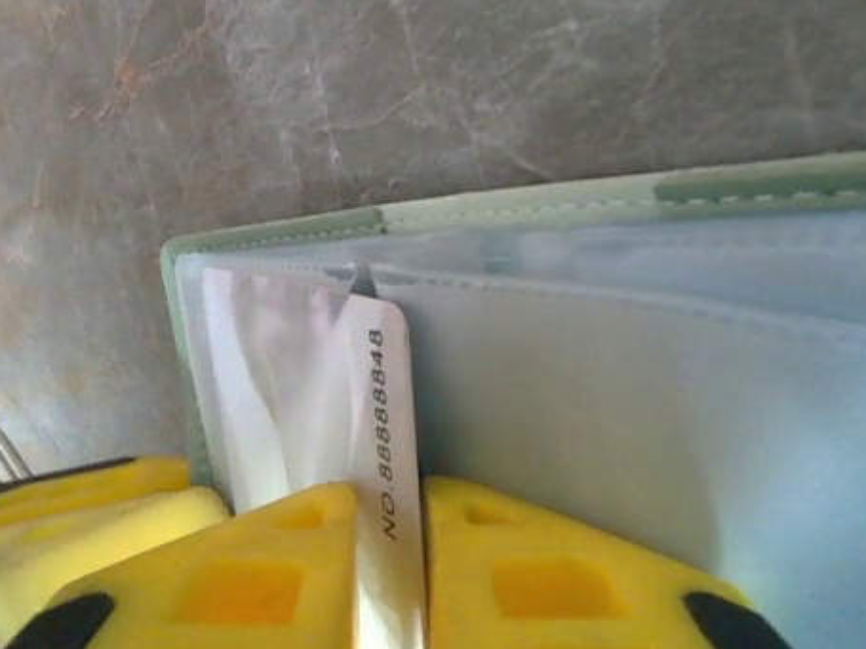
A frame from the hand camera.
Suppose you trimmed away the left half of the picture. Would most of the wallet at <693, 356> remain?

yes

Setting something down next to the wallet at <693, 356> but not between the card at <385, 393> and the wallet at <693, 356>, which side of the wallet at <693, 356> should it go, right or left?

right

